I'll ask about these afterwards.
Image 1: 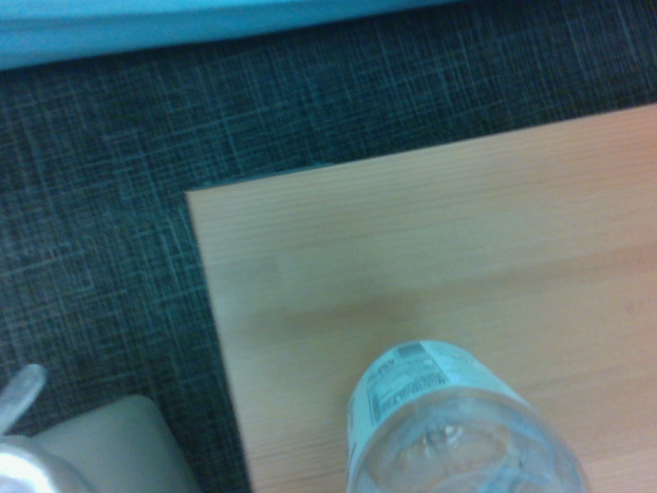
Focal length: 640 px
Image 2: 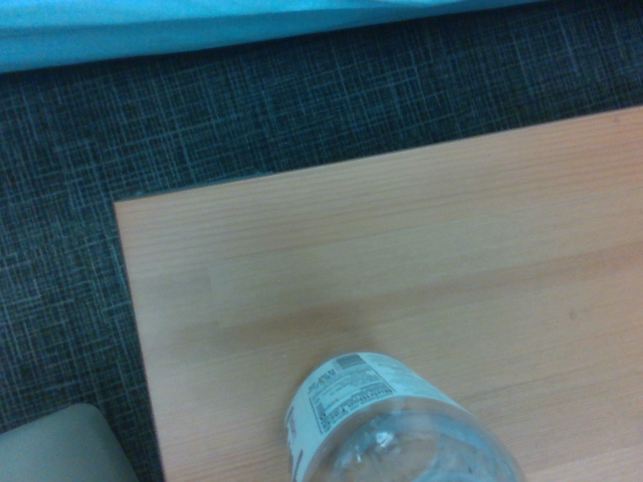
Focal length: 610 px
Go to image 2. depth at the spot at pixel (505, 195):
300 millimetres.
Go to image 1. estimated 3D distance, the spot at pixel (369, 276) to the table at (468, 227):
56 millimetres.
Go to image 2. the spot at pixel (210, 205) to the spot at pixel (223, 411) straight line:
95 millimetres.
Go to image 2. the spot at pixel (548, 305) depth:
301 millimetres.
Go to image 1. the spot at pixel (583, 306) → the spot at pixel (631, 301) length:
25 millimetres.
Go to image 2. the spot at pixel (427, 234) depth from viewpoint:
295 millimetres.
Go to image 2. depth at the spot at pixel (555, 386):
300 millimetres.
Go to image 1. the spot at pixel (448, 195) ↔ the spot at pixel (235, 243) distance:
110 millimetres.
